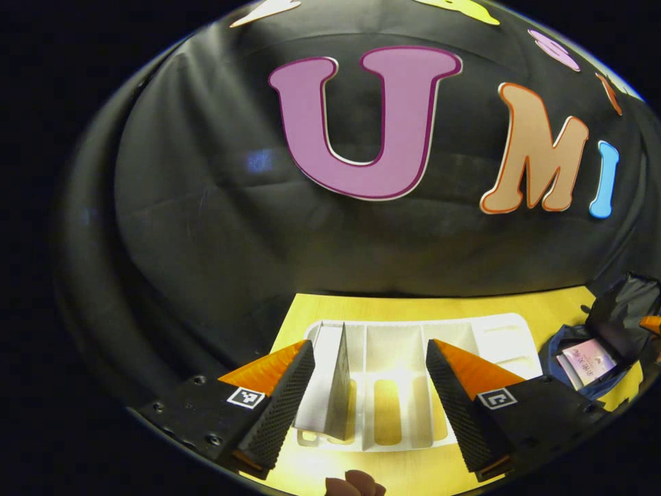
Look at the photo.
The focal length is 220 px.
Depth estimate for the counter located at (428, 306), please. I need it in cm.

53.2

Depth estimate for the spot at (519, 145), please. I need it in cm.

24.4

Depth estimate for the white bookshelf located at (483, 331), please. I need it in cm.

25.2

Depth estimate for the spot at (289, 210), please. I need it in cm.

44.3

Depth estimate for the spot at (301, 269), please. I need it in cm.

53.7

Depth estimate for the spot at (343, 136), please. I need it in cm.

32.5

